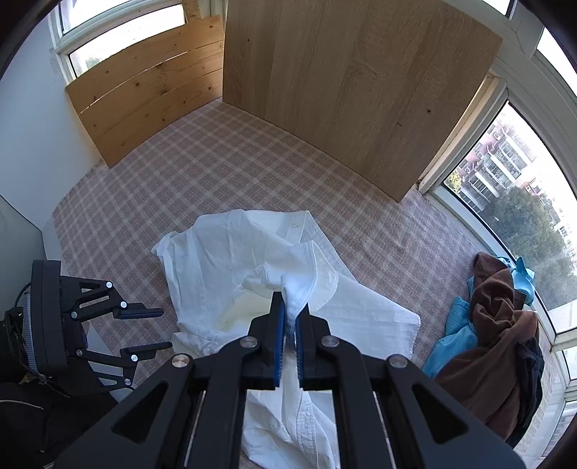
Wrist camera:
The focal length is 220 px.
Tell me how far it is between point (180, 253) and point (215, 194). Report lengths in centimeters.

Estimated: 16.6 centimeters.

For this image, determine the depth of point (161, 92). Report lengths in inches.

Its depth is about 16.0 inches.

